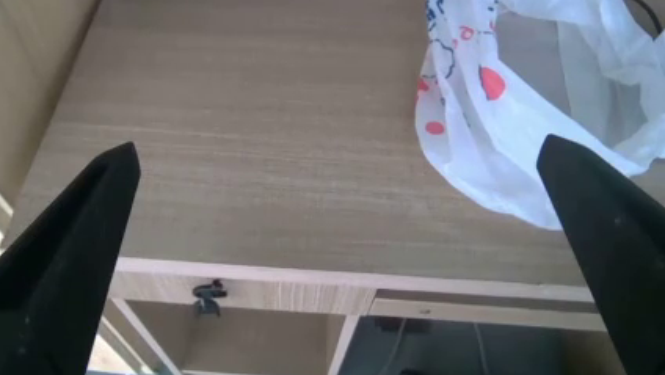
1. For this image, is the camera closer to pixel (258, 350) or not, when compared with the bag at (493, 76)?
no
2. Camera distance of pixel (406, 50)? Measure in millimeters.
Looks like 551 mm.
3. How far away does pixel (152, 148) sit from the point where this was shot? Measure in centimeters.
45.1 cm, roughly.
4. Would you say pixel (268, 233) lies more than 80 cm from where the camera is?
no
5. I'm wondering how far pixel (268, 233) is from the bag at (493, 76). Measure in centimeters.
About 21.1 cm, straight-line.
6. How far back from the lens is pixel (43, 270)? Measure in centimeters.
Maybe 8.4 cm.
